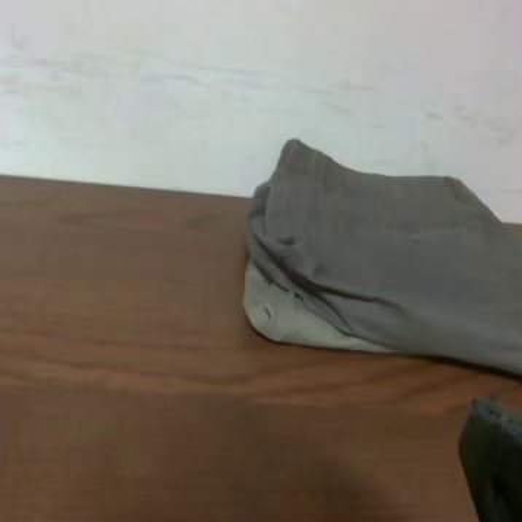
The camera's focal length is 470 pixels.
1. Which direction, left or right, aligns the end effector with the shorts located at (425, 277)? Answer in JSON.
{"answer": "right"}
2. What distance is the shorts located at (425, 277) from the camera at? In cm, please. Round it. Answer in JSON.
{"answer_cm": 42}
